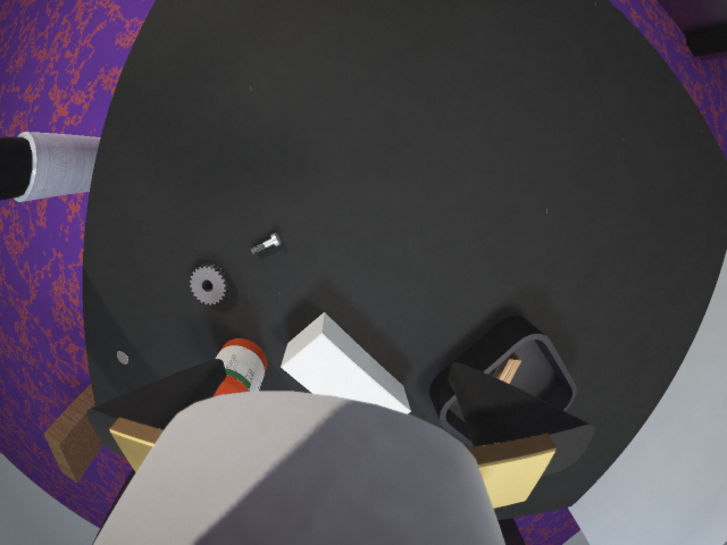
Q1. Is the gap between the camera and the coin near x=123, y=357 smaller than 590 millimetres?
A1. yes

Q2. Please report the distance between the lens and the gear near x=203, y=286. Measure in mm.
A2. about 261 millimetres

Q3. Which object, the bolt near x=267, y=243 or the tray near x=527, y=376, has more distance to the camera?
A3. the tray

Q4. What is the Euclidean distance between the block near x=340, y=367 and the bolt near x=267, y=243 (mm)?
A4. about 124 millimetres

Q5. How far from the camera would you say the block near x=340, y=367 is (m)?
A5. about 0.253 metres

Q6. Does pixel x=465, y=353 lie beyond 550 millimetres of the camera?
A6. no

